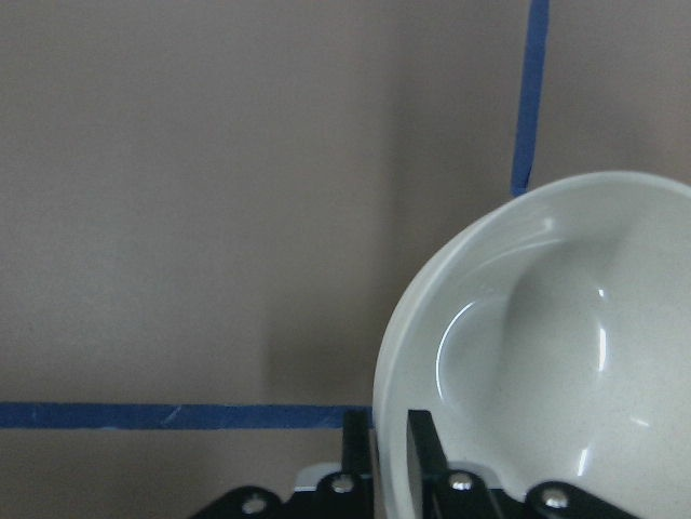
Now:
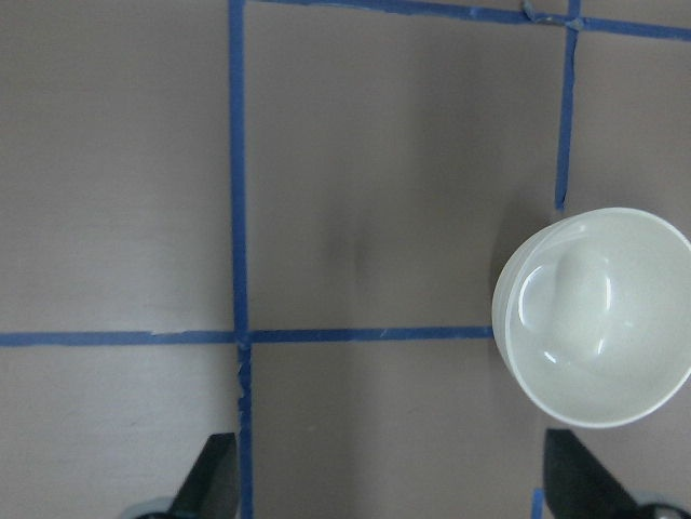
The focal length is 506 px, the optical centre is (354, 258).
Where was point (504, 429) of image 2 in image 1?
out of view
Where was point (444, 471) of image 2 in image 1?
out of view
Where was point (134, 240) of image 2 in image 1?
out of view
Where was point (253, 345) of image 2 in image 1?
out of view
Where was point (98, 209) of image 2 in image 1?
out of view
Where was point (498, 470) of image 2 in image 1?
out of view
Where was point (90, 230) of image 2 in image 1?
out of view
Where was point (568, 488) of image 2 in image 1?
on the gripper
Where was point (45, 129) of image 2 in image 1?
out of view
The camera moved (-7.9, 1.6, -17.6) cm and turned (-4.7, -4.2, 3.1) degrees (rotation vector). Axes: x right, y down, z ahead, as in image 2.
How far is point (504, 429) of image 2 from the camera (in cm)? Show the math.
Match in image 1: out of view, so can't triangulate
Depth by eye ≈ 42.4 cm
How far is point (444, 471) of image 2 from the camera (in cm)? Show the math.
Match in image 1: out of view, so can't triangulate
Depth by eye ≈ 42.1 cm
